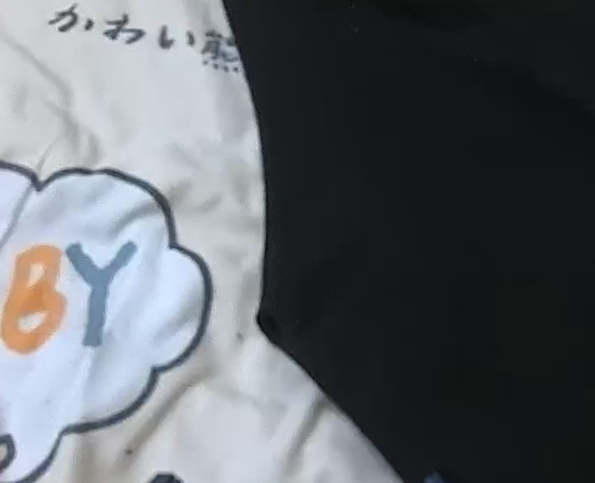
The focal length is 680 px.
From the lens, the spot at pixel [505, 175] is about 0.32 m away.
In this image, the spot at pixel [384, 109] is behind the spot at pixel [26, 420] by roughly 0.07 m.
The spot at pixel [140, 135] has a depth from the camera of 0.31 m.
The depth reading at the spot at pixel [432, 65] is 0.33 m.
